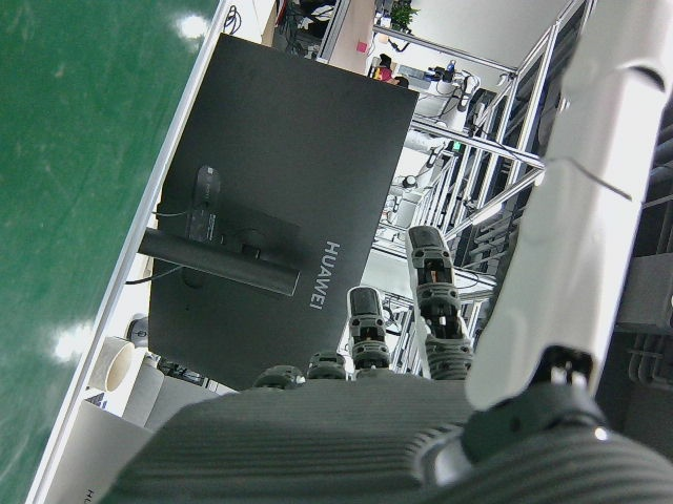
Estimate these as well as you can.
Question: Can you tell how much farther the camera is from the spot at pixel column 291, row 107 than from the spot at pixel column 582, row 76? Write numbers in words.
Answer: Fifty-five centimetres.

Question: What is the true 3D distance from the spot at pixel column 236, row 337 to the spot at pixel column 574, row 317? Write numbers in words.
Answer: Seventy-three centimetres.

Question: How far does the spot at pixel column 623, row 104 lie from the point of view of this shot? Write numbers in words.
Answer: Seven centimetres.

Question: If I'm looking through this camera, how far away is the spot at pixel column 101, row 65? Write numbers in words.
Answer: Nineteen centimetres.

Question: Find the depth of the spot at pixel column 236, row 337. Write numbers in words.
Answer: Seventy-six centimetres.

